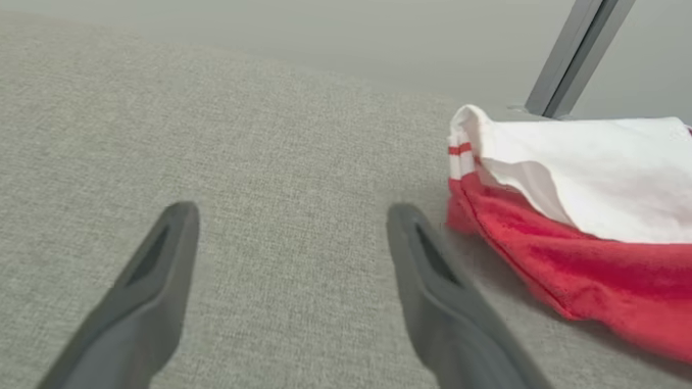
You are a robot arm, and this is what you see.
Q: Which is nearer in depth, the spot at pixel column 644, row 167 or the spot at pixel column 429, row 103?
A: the spot at pixel column 644, row 167
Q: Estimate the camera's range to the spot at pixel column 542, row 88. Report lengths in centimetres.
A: around 66.9 cm
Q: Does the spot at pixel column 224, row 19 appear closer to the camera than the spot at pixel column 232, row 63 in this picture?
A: nope
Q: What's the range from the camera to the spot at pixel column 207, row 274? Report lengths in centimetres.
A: around 19.2 cm
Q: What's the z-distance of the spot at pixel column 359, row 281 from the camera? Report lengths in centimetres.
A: around 20.5 cm
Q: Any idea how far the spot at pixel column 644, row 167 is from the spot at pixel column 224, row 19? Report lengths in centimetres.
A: around 56.3 cm
